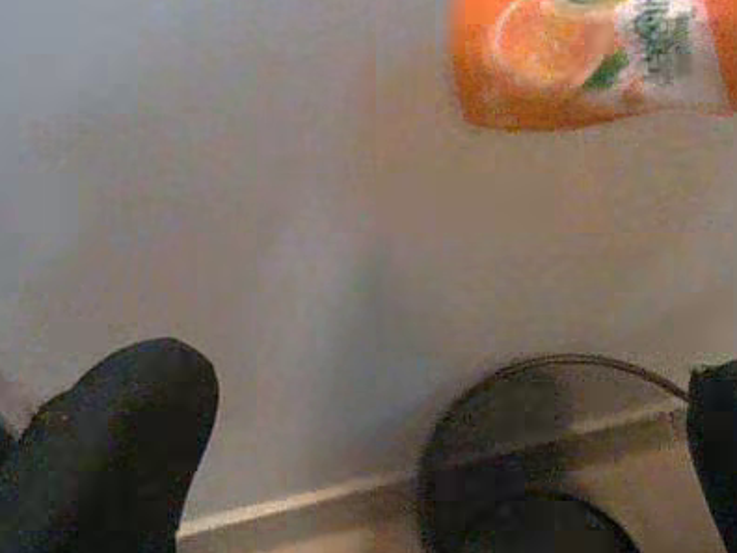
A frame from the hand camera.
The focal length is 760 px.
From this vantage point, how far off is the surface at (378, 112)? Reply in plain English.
Close to 0.402 metres.

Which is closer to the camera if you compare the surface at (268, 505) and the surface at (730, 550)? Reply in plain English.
The surface at (730, 550), it seems.

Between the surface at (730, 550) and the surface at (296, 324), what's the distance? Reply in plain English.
Around 0.455 metres.

